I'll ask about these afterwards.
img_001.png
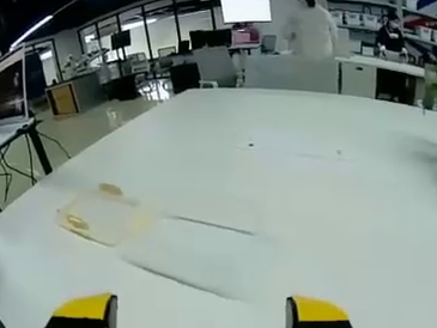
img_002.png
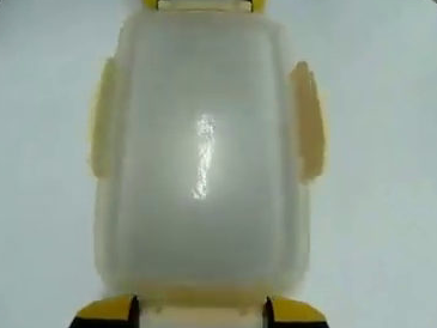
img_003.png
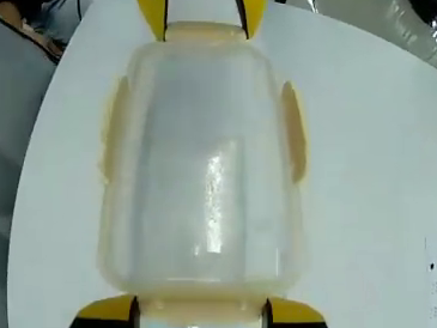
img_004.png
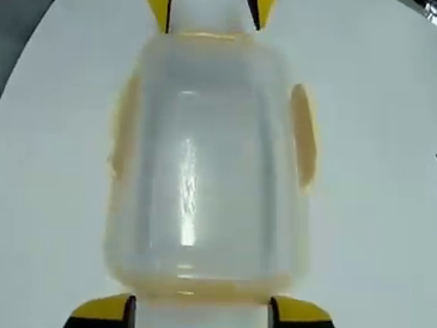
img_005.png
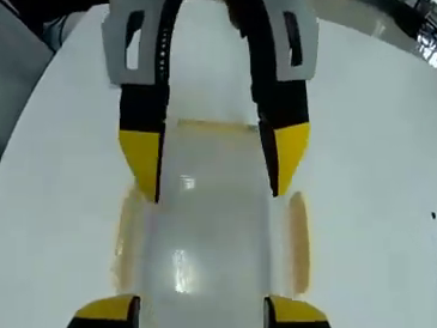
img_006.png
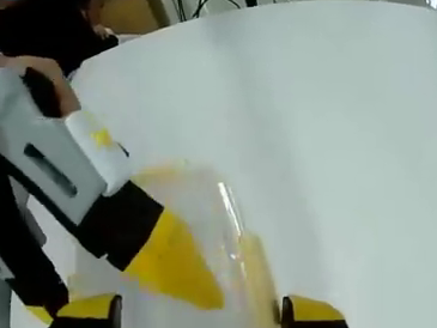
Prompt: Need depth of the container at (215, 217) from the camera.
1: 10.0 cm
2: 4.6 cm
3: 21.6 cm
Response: 3: 21.6 cm

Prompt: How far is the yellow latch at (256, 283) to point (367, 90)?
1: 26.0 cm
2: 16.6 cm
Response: 1: 26.0 cm

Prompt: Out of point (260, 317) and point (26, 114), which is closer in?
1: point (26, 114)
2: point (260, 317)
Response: 1: point (26, 114)

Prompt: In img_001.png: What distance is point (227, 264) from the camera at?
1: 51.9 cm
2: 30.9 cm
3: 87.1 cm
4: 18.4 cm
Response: 2: 30.9 cm

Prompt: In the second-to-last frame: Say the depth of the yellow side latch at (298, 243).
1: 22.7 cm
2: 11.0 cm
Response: 1: 22.7 cm

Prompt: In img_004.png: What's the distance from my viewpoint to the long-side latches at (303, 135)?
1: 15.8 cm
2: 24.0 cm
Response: 2: 24.0 cm

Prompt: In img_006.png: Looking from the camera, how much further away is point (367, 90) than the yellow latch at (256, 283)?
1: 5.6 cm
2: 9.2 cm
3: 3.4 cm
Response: 2: 9.2 cm

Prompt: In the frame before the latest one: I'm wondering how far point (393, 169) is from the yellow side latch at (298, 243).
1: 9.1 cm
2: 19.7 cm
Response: 2: 19.7 cm

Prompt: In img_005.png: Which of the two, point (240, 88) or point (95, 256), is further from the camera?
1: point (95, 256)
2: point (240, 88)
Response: 2: point (240, 88)

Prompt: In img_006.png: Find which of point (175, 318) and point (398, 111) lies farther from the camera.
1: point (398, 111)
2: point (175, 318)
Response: 1: point (398, 111)

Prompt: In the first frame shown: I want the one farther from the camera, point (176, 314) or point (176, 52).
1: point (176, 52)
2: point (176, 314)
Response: 1: point (176, 52)

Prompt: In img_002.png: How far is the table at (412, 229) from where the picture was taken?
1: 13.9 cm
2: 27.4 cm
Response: 1: 13.9 cm

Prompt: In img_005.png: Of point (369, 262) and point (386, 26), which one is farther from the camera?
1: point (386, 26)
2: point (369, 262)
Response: 1: point (386, 26)

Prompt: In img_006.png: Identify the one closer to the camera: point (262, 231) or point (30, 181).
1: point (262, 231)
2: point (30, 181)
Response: 2: point (30, 181)

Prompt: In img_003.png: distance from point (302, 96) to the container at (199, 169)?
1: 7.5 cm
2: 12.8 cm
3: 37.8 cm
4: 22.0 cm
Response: 4: 22.0 cm

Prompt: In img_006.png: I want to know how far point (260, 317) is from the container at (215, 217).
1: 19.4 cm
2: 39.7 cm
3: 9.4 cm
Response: 3: 9.4 cm

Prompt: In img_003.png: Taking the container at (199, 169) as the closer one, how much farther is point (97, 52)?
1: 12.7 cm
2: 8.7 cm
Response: 1: 12.7 cm

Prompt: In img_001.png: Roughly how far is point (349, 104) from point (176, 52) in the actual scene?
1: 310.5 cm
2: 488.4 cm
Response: 2: 488.4 cm

